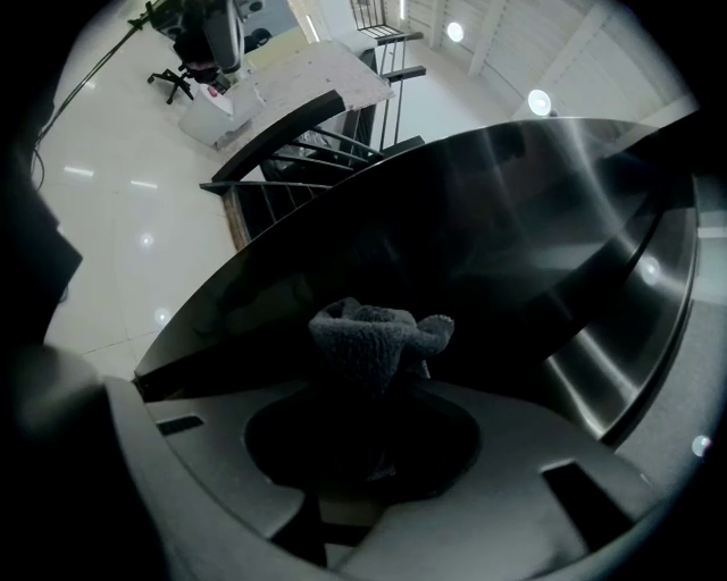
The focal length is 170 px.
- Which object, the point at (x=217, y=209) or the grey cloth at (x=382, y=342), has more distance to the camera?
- the point at (x=217, y=209)
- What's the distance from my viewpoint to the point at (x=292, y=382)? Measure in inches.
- about 2.8in
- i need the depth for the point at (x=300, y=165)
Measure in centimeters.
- about 204.5cm
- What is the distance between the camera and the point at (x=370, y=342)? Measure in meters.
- about 0.078m
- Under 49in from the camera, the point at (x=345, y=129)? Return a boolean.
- false
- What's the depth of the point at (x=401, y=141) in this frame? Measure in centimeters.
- about 197.5cm
